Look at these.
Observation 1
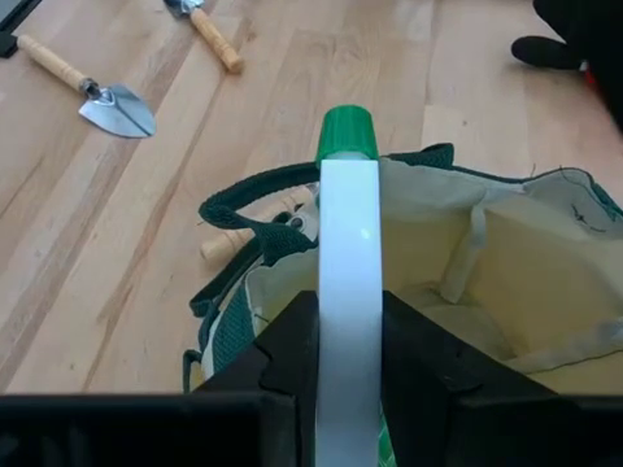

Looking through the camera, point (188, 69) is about 0.405 m away.
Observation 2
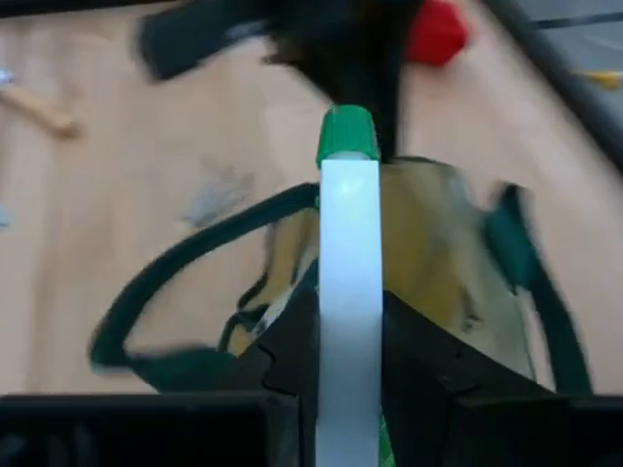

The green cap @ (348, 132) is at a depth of 0.112 m.
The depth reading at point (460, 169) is 0.384 m.
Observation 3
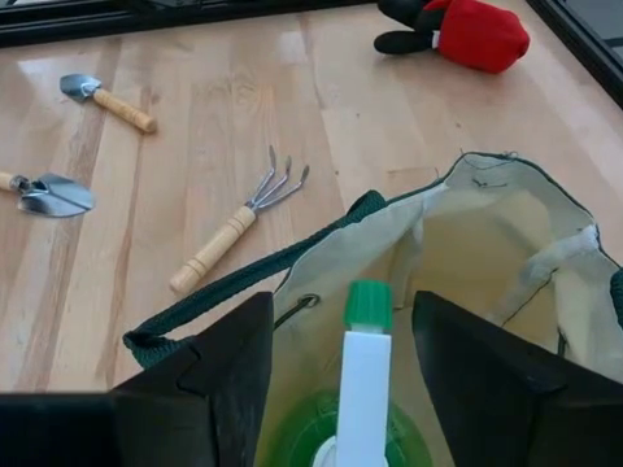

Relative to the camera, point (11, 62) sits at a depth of 0.534 m.
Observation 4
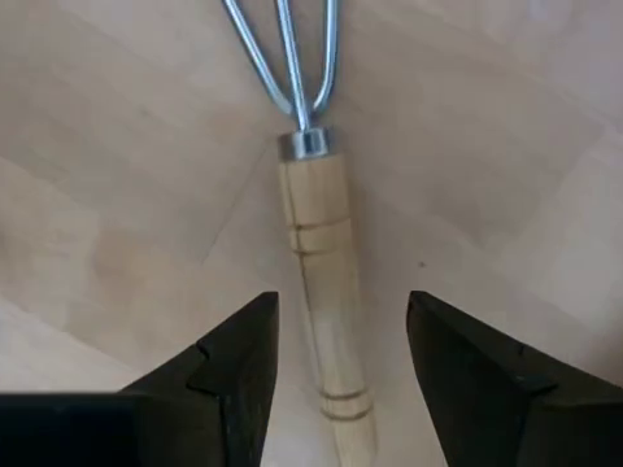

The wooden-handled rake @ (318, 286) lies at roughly 0.121 m from the camera.
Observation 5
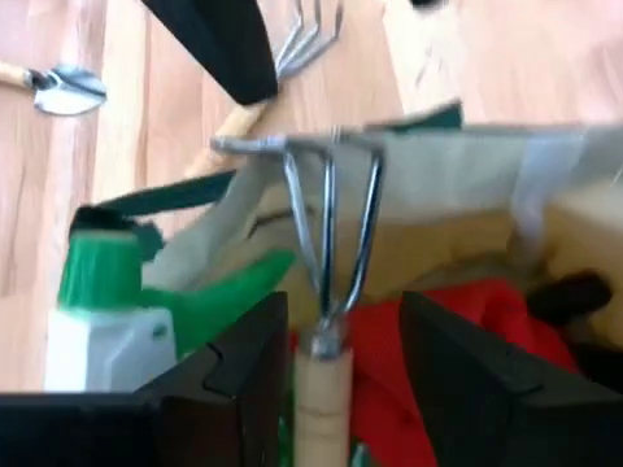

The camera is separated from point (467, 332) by 0.080 m.
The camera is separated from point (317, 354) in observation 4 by 0.129 m.
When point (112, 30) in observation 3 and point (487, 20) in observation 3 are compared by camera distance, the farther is point (112, 30) in observation 3.
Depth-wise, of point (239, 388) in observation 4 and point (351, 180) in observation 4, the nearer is point (239, 388) in observation 4.
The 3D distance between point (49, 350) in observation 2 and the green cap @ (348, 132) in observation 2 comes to 0.276 m.
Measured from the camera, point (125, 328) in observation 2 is 0.292 m away.
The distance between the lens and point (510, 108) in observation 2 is 0.431 m.
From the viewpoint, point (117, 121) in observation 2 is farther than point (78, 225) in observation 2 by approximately 0.064 m.
